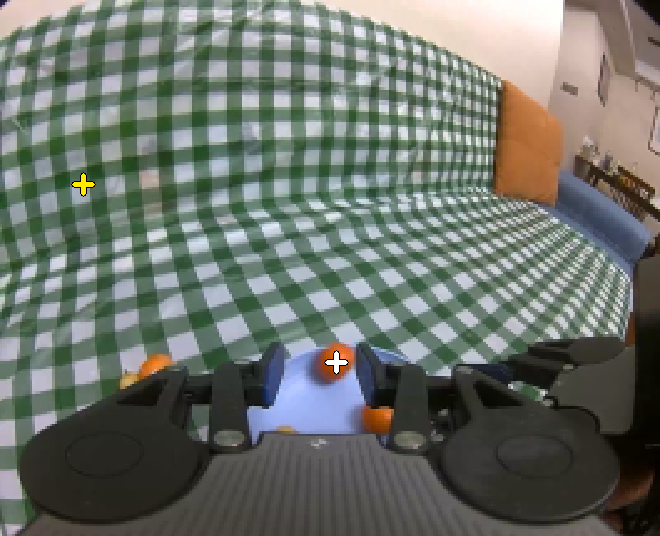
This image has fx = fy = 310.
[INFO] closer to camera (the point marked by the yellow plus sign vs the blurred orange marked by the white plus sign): the blurred orange marked by the white plus sign
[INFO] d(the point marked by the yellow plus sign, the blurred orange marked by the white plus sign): 457 mm
